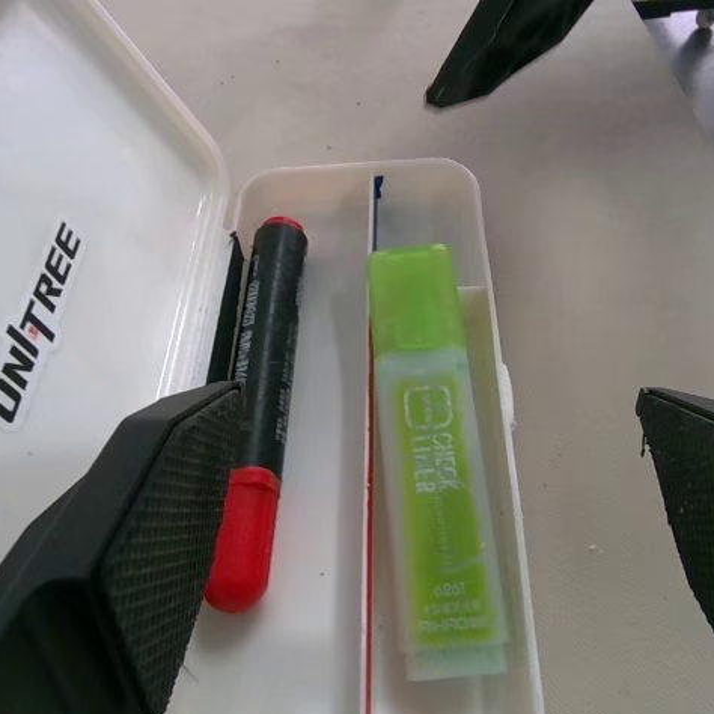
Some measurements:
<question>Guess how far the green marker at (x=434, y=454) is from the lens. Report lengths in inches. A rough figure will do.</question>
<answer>Looks like 6 inches.</answer>
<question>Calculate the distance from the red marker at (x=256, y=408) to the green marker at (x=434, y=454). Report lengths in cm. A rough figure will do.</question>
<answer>5 centimeters</answer>
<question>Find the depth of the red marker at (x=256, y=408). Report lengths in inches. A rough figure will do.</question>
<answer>Approximately 6 inches.</answer>
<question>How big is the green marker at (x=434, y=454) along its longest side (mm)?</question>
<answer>It's about 113 millimeters long.</answer>
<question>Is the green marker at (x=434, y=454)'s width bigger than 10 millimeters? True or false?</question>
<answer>True</answer>
